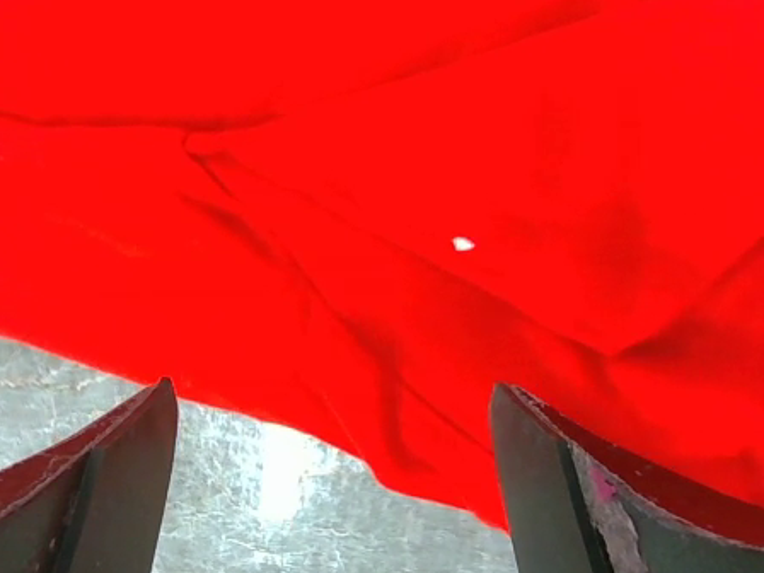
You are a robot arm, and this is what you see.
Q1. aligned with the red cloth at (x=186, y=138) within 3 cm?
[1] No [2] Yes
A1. [1] No

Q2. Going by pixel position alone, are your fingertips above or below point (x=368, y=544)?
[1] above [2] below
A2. [1] above

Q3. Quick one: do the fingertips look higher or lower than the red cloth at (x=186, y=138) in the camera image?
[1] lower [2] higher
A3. [1] lower

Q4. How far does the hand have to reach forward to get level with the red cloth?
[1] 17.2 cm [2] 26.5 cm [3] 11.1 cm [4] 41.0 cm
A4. [3] 11.1 cm

